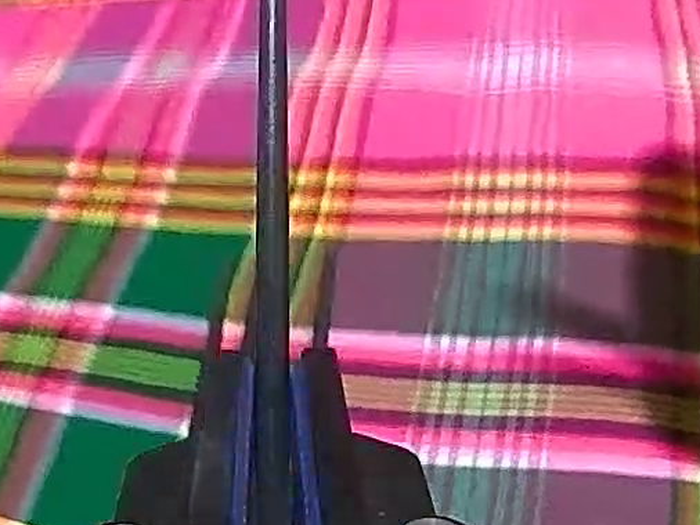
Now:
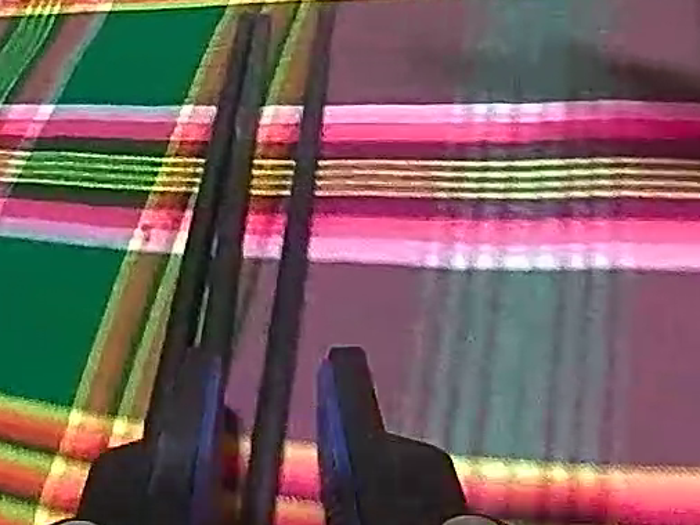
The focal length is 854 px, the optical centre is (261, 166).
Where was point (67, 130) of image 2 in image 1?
[126, 331]
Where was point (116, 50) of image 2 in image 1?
[163, 264]
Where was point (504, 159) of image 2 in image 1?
[461, 382]
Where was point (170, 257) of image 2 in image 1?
hidden
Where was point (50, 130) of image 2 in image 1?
[113, 330]
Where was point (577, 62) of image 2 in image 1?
[523, 305]
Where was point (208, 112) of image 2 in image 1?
[238, 329]
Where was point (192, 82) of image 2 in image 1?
[226, 300]
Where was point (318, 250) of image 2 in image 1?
hidden
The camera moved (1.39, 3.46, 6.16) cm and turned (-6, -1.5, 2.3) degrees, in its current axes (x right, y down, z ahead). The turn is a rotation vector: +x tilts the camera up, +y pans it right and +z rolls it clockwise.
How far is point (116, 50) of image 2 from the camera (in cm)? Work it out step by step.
Match in image 1: (163, 264)
Lens distortion: small
Corrected for the turn = (163, 264) rotated by (6, 1.5, -2.3) degrees = (188, 177)
Shift in y = 177 - 50 = 127 px
Pixels from centre = 177 - 166 = 11 px
Depth = (focal length * move down - pixels from centre * move ahead) / shift = (854 * 3.46 - 11 * 6.16) / 127 = (2954.84 - 67.76) / 127 = 2887.08 / 127 = 22.7 cm
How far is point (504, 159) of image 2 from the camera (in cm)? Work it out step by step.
Match in image 1: (461, 382)
Lens distortion: too large to triangulate
Depth by eye: about 16.6 cm
